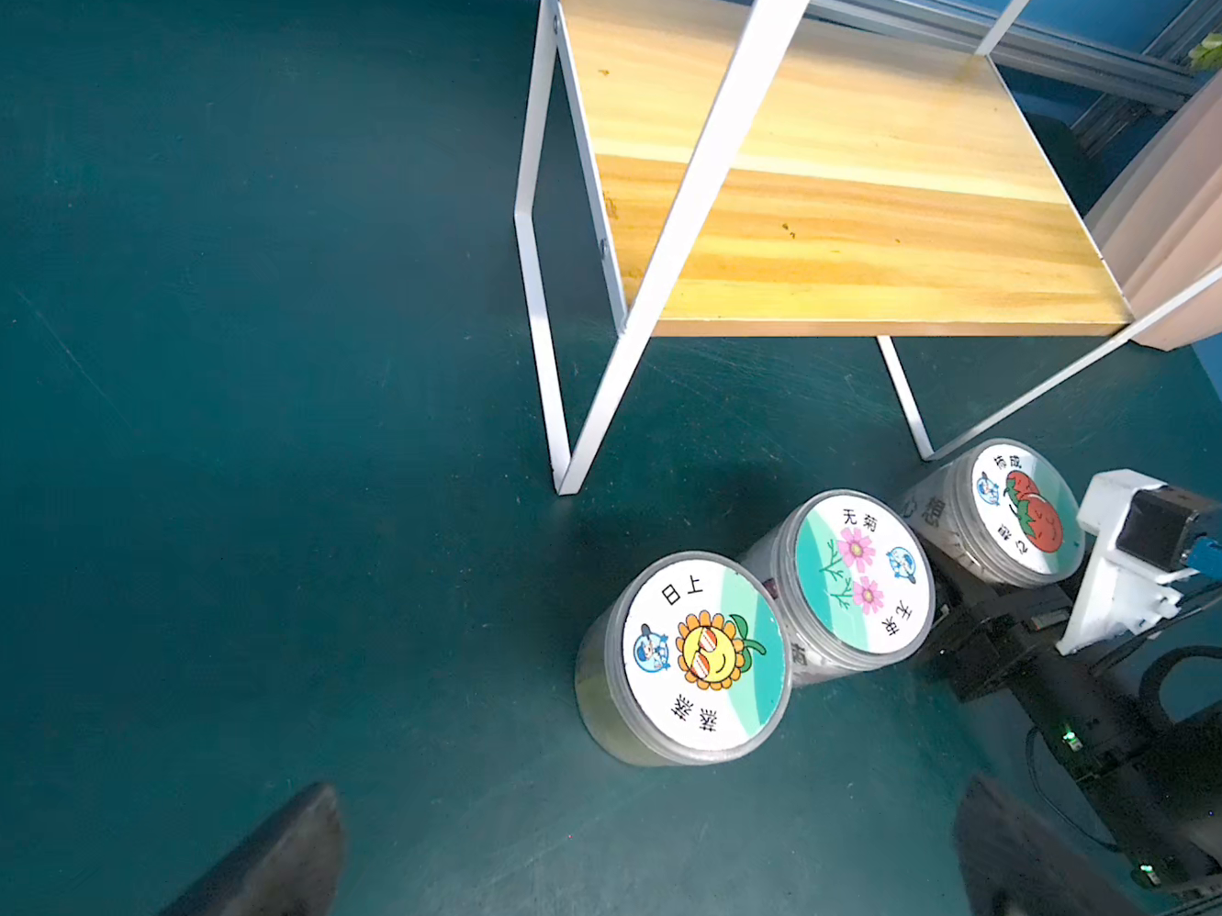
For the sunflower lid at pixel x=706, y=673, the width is 3 in.
